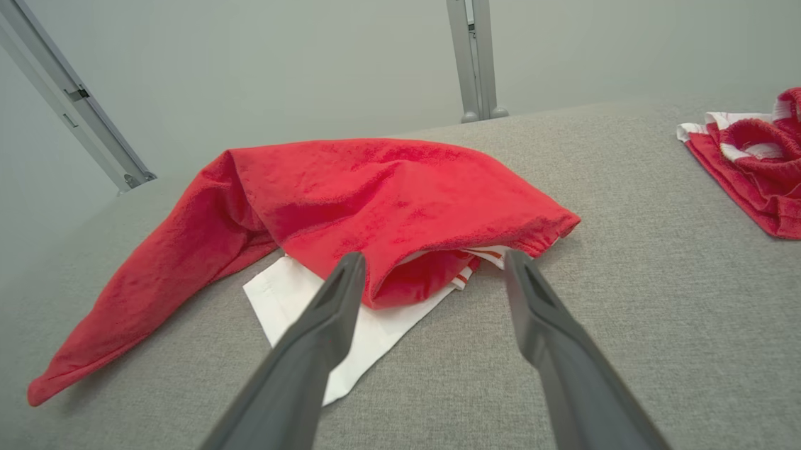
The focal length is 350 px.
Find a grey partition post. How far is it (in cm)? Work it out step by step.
Location: (470, 44)
Endpoints: (454, 51), (492, 46)
Size in pixels = √((492 - 454)² + (51 - 46)²) = 38 px
Physical size ≈ 7.9 cm
Depth = focal length · physical size / size in pixels = 350 · 7.9 / 38 = 72.8 cm
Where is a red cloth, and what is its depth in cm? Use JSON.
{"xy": [388, 198], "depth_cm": 25.1}
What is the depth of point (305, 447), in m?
0.065
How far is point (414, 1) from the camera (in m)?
0.688
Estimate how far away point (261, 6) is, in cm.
72.7
